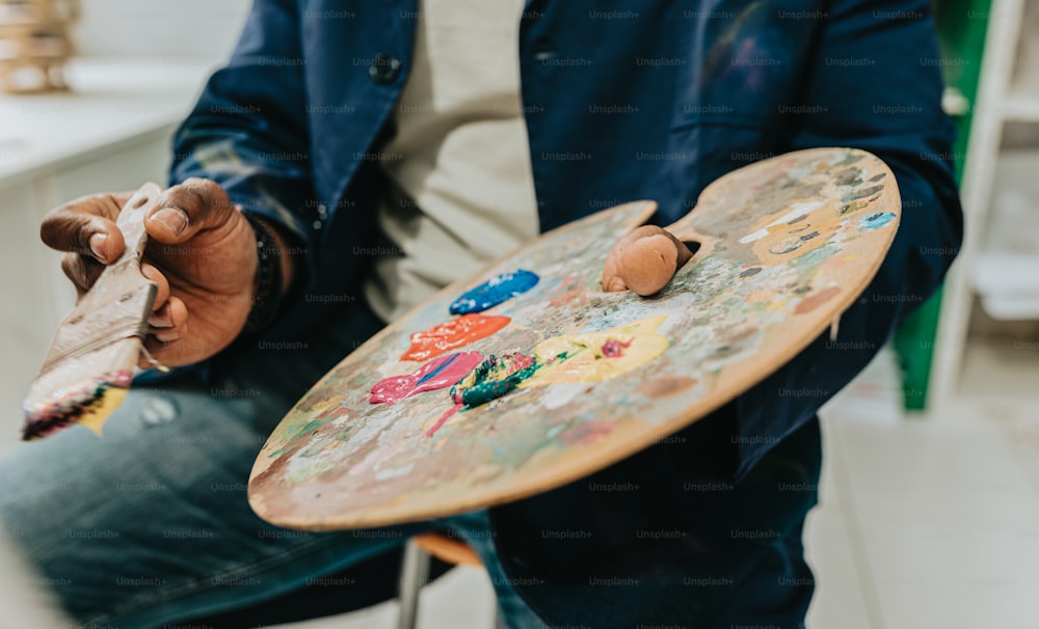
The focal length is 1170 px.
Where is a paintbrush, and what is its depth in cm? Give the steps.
Position in the image: (97, 337)
Endpoints: (53, 433), (161, 190)
Apparent size = sqrt((161 - 53)**2 + (433 - 190)**2) = 266 px
Actual size ~ 13.9 cm
Depth = focal length * actual size / apparent size = 1170 * 13.9 / 266 = 61.1 cm
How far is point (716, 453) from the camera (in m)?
0.841
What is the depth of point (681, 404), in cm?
55.6
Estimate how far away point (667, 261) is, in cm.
67.8
